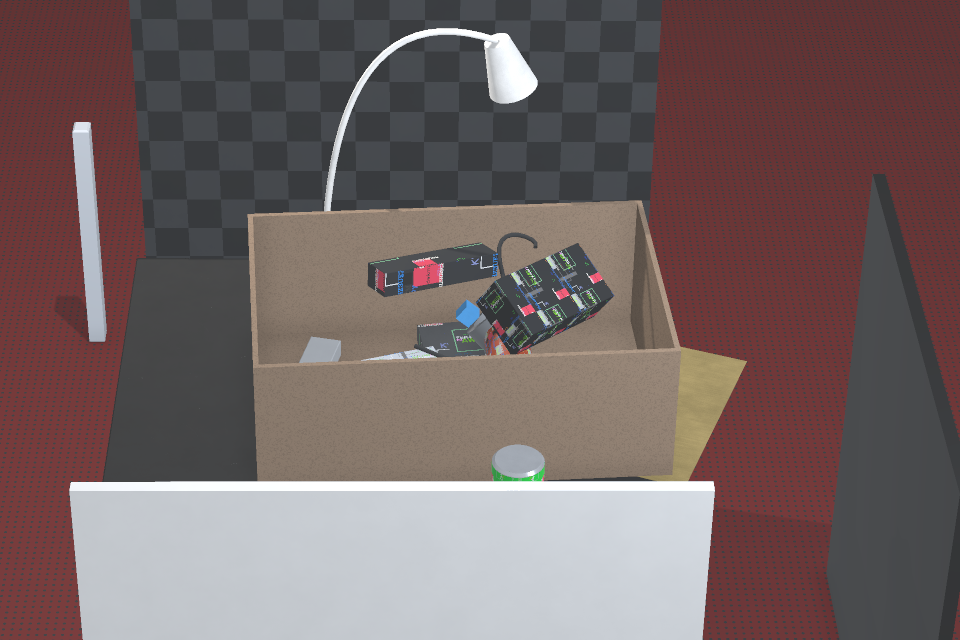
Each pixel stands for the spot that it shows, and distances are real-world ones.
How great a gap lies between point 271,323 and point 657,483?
0.82 meters

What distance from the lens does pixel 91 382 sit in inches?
204.39

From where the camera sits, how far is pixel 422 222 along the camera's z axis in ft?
13.32

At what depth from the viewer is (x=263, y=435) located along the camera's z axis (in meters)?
3.77

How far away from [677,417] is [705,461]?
1.04 metres

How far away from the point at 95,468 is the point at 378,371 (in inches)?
54.45

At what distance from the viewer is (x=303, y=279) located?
4.10 m

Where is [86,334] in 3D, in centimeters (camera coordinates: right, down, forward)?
(-78.4, 2.9, 532.5)

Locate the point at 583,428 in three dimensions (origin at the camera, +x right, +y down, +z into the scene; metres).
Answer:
(0.148, 0.155, 3.816)

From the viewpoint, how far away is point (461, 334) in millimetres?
4105

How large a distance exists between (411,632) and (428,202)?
3.418 feet

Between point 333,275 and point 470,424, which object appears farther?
point 333,275

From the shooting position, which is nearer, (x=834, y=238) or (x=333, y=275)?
(x=333, y=275)

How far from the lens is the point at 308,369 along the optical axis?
12.184 feet

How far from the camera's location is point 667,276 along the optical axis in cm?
553.0

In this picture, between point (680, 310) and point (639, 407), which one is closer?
point (639, 407)

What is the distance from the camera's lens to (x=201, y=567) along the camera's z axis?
363.3 centimetres
